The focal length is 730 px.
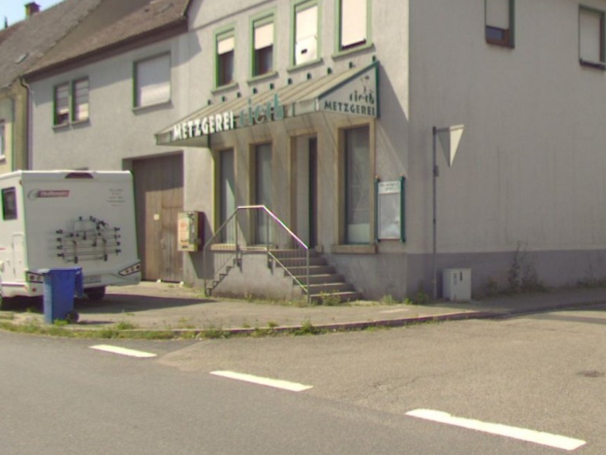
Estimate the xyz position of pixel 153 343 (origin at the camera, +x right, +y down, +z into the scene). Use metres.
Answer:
(-2.05, 1.59, 10.75)

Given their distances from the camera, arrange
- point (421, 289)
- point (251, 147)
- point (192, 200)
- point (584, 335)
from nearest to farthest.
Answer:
point (584, 335), point (421, 289), point (251, 147), point (192, 200)

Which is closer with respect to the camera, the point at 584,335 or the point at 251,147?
the point at 584,335

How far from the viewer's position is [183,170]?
20749 mm

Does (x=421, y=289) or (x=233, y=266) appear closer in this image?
(x=421, y=289)

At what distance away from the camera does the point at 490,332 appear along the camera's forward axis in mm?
10312

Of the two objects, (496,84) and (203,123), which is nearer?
(496,84)

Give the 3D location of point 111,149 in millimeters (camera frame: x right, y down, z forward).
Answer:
(-5821, -2364, 23881)

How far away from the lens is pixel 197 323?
1238cm

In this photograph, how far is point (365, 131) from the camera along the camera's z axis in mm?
14827

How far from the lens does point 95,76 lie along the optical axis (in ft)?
80.9

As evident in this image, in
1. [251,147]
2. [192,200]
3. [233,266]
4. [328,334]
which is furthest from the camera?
[192,200]

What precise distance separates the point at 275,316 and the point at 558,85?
26.6 feet

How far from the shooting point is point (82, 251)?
1607 centimetres

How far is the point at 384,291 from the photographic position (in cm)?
1403

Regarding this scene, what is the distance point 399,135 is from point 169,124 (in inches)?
369

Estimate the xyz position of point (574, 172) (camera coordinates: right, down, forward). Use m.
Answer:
(6.12, -1.21, 15.74)

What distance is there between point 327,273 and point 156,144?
8691mm

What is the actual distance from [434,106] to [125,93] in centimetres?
1231

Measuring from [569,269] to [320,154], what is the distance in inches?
238

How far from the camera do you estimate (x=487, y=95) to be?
572 inches

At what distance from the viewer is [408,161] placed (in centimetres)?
1358

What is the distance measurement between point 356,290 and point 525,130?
4.92m
